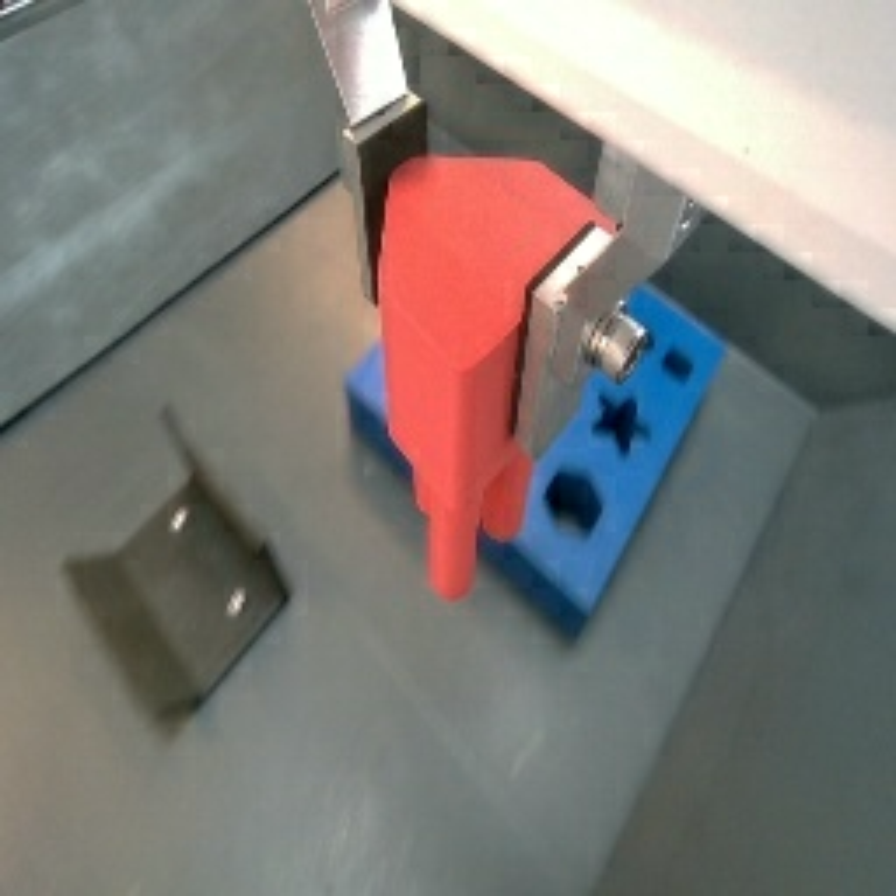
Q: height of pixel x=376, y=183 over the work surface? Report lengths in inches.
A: 12.2 inches
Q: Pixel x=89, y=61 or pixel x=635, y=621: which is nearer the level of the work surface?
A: pixel x=635, y=621
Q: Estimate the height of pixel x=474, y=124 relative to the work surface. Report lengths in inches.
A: 1.1 inches
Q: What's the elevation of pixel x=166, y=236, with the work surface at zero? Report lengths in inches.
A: 1.3 inches
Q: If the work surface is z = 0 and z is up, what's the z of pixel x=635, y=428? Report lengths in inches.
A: 1.7 inches
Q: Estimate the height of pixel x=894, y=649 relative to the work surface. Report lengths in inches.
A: 3.4 inches
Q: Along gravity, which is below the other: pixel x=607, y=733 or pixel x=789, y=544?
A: pixel x=607, y=733
